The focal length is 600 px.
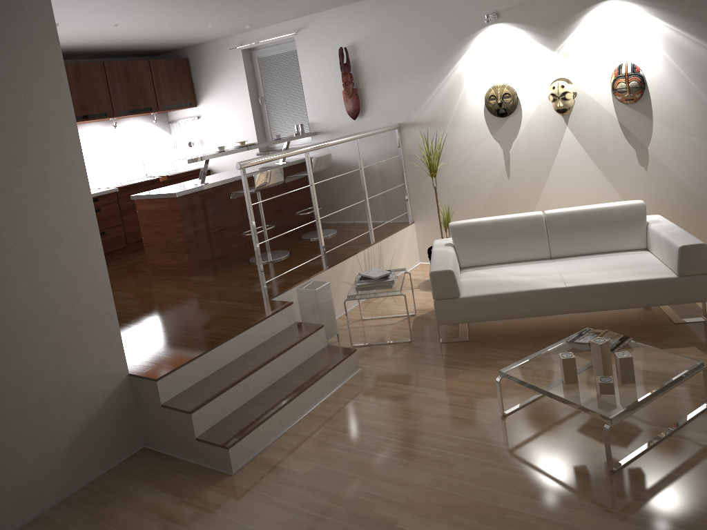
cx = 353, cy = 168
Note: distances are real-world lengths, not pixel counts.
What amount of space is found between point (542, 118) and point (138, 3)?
3.53 meters

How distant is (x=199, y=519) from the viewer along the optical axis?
9.27 ft

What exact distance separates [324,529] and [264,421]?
830mm

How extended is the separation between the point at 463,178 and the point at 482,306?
2.04 m

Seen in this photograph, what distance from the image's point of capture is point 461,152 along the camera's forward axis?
592 cm

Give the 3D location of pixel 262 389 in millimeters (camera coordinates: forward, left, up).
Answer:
(3700, 560, -1355)

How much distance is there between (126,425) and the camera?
138 inches

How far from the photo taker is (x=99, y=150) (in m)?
7.40

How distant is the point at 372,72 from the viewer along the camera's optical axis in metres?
6.32

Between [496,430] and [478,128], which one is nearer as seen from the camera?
[496,430]

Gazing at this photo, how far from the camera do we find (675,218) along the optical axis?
16.3ft

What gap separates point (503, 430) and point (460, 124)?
129 inches

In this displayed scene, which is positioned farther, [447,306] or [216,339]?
[447,306]

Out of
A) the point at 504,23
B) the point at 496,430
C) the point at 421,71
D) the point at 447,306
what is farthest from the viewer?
the point at 421,71

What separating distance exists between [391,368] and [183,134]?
5.14m

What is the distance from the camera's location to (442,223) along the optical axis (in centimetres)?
558

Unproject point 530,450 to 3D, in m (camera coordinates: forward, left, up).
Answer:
(2.95, -0.86, -1.38)

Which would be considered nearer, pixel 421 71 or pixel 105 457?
pixel 105 457

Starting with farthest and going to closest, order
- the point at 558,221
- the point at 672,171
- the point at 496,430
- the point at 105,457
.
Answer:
the point at 672,171 → the point at 558,221 → the point at 105,457 → the point at 496,430

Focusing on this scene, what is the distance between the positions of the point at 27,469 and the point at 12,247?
112cm

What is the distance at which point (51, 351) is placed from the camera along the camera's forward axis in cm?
317

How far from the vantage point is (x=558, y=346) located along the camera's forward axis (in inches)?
136

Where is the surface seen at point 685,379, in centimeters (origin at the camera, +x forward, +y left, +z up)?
(296, -163, -103)
